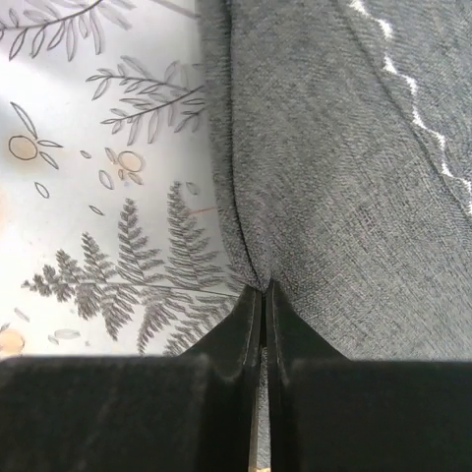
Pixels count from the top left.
Are my finger tips less than 100 mm off from the cloth at [398, 162]? Write 1 for yes and 0 for no.
Answer: 1
